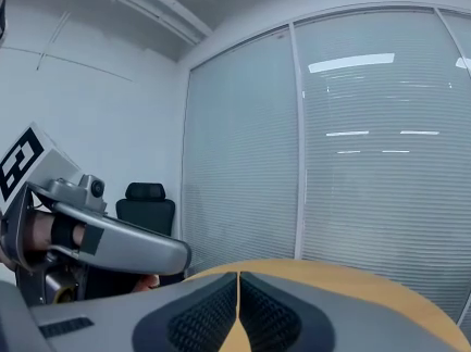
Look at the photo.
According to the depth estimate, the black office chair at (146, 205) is 53 inches from the camera.
